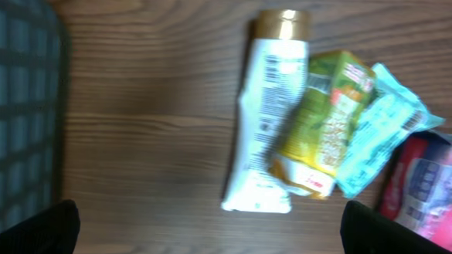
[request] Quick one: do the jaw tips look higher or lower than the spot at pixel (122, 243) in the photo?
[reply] The jaw tips are higher in the photo.
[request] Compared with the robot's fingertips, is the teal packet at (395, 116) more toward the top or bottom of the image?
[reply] The teal packet at (395, 116) is closer to the top edge than the robot's fingertips.
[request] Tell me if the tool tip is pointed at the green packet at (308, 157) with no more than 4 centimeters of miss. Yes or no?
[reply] no
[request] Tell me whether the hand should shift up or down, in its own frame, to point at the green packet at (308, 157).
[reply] For pointing at the green packet at (308, 157), the required vertical shift in the tool frame is down.
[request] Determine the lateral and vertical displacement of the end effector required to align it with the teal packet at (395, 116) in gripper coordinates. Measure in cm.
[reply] The alignment correction needed for the teal packet at (395, 116) in the tool frame is 18.7 centimeters right and 2.7 centimeters down.
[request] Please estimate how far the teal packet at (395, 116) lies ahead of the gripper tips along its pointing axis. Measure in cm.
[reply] Projected onto the approach axis, the distance from the fingertips to the teal packet at (395, 116) comes to 15.3 centimeters.
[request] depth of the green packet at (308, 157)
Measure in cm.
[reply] The depth of the green packet at (308, 157) is 21.4 centimeters.
